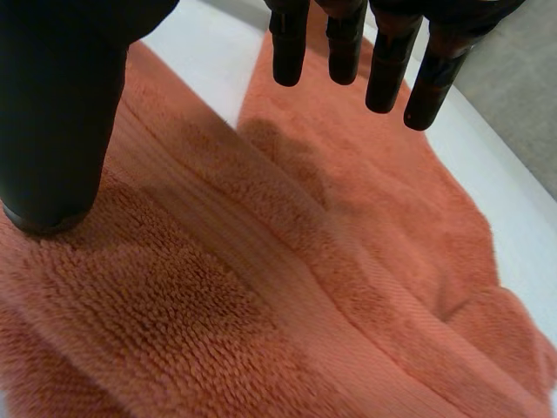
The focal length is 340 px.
Q: Range to the surface at (520, 249) in inches?
A: 14.4
Q: For the surface at (555, 130) and the surface at (197, 16), which is farther from the camera?
A: surface at (555, 130)
Q: Give me the depth of the surface at (433, 134). Report lengths in inches.
A: 18.2
Q: Calculate the distance from the surface at (539, 101) to the surface at (555, 130). Report lengths in inches.
A: 2.9
Q: From the camera, how far is the surface at (534, 47) in inches?
A: 28.1
Q: Between the surface at (197, 16) and the surface at (520, 249), what's the distance in inches?
A: 15.9
Q: Based on this photo, what's the distance between the surface at (479, 121) and the surface at (433, 134) in inches?
A: 13.9
